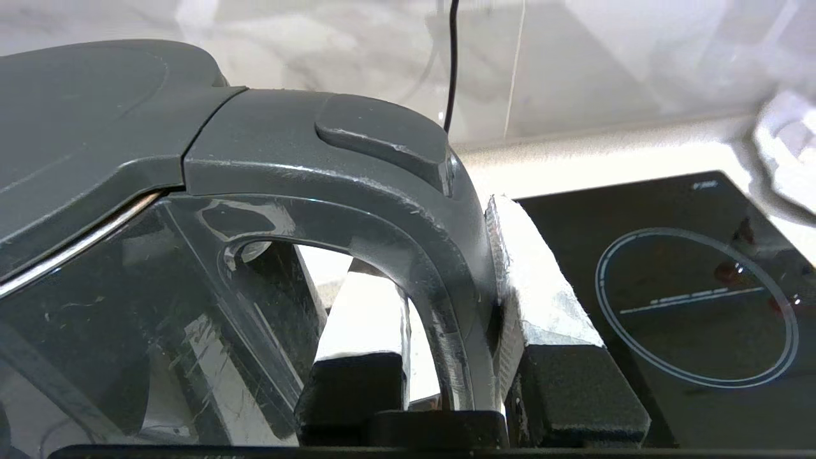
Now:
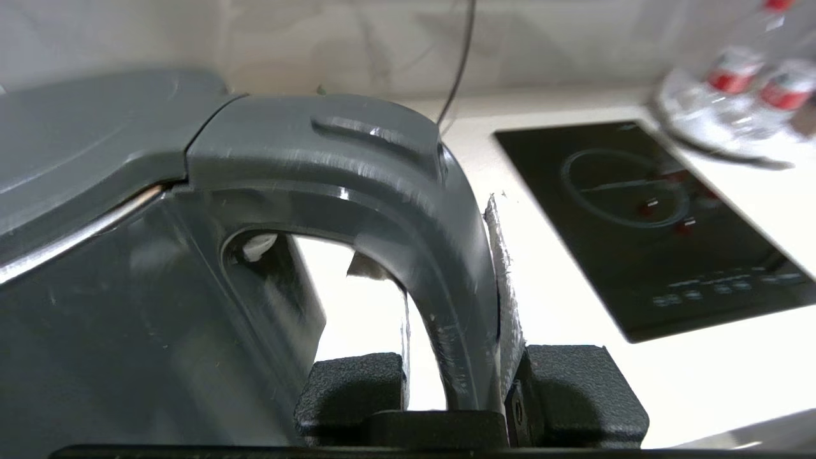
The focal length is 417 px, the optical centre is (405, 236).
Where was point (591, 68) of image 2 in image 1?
[650, 101]
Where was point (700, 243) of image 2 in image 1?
out of view
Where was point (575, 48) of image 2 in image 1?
[623, 78]
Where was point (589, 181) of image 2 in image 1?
[636, 292]
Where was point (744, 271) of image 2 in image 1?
out of view
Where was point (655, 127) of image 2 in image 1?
[751, 181]
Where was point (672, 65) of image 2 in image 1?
[778, 83]
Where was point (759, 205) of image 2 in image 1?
out of view
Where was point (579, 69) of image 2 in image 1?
[630, 104]
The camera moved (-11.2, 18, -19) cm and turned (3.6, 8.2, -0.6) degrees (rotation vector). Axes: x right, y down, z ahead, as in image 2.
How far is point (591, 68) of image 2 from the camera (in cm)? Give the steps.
Same point in image 1: (650, 101)
Lens distortion: small
Corrected for the turn = (650, 101) rotated by (-3.6, -8.2, 0.6) degrees = (573, 140)
Parallax in y = 140 − 68 = 72 px
Pixels from centre = 140 − 236 = -96 px
Depth = (focal length × move down − pixels from centre × move ahead) / parallax = (417 × 18 − (-96) × (-19)) / 72 = (7506 − 1824) / 72 = 5682 / 72 = 78.9 cm
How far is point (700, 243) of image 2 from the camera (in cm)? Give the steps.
Same point in image 1: out of view, so can't triangulate
Depth ≈ 57.8 cm
